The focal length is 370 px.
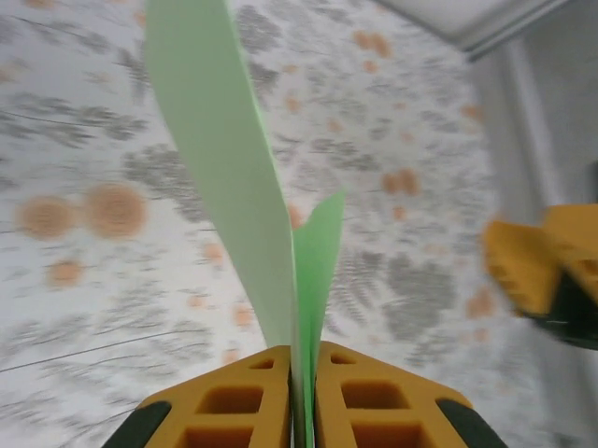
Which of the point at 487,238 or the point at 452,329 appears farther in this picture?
the point at 452,329

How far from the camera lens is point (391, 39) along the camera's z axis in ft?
1.77

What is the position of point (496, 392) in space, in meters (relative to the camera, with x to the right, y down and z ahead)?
(0.279, 0.233, 0.504)

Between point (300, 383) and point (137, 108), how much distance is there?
277 millimetres

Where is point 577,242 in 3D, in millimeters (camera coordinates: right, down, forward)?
(132, 8, 170)

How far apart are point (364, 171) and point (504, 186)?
1.218 feet

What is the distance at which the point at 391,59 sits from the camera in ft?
1.74

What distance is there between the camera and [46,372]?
220mm

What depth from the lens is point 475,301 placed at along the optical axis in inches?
20.43

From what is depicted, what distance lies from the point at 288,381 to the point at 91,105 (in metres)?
0.27

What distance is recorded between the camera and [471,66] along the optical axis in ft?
2.27

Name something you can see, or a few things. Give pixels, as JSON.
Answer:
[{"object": "folded paper", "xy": [224, 140]}]

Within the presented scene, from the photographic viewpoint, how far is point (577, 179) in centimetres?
60.7

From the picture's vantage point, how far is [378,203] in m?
0.44

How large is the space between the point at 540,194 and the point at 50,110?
72.7 cm

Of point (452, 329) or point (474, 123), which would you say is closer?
point (452, 329)

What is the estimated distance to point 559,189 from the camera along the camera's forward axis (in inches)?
24.76

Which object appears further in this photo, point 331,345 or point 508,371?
point 508,371
